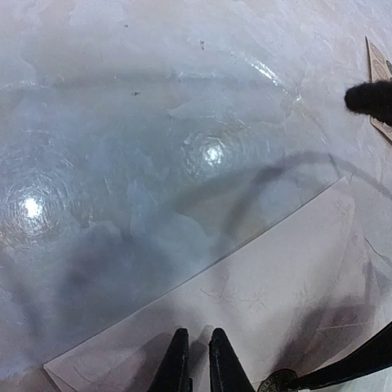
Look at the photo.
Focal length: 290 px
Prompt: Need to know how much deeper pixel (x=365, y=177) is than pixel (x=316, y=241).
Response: 1.2in

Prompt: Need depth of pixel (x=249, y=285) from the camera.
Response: 4.4in

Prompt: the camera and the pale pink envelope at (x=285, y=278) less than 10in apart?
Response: Yes

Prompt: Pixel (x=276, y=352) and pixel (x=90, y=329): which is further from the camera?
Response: Pixel (x=276, y=352)

